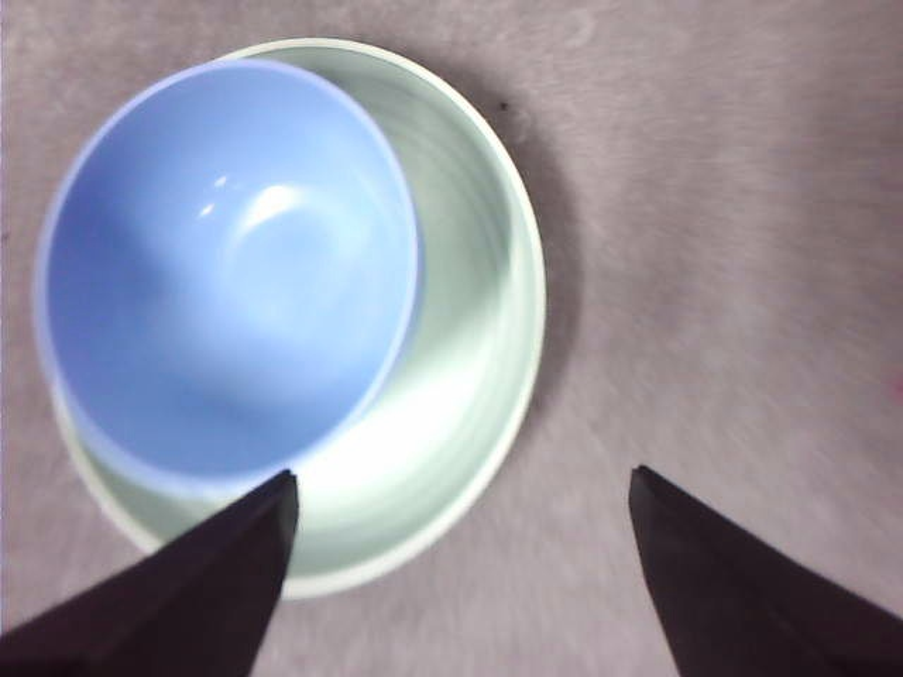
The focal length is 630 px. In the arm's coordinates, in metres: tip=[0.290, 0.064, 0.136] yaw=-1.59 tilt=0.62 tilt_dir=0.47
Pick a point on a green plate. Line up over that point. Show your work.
Green plate: pixel (400, 478)
Where the gripper would land: (560, 469)
Offset right in the image ≈ -0.058 m
Offset up in the image ≈ -0.004 m
Image right, in the arm's axes = (cos(yaw), sin(yaw)) = (cos(-1.59), sin(-1.59)) = (-0.019, -1.000)
Image up, in the arm's axes = (-sin(yaw), cos(yaw)) = (1.000, -0.019)
Move = offset right × image right + offset up × image up = -0.058 × (-0.019, -1.000) + (-0.004) × (1.000, -0.019) = (-0.003, 0.058) m
Goal = tip + move = (0.290, 0.064) + (-0.003, 0.058) = (0.287, 0.122) m
Length of the move = √((-0.003)² + 0.058²) = 0.058 m
Lined up to begin with (within 0.02 m)? 0.058 ≥ 0.02, so no
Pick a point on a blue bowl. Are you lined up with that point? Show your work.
Blue bowl: pixel (227, 285)
Where the gripper would land: (560, 469)
Offset right in the image ≈ -0.136 m
Offset up in the image ≈ 0.073 m
Image right, in the arm's axes = (cos(yaw), sin(yaw)) = (cos(-1.59), sin(-1.59)) = (-0.019, -1.000)
Image up, in the arm's axes = (-sin(yaw), cos(yaw)) = (1.000, -0.019)
Move = offset right × image right + offset up × image up = -0.136 × (-0.019, -1.000) + 0.073 × (1.000, -0.019) = (0.076, 0.135) m
Goal = tip + move = (0.290, 0.064) + (0.076, 0.135) = (0.366, 0.199) m
Length of the move = √(0.076² + 0.135²) = 0.155 m
Lined up (within 0.02 m)? 0.155 ≥ 0.02, so no
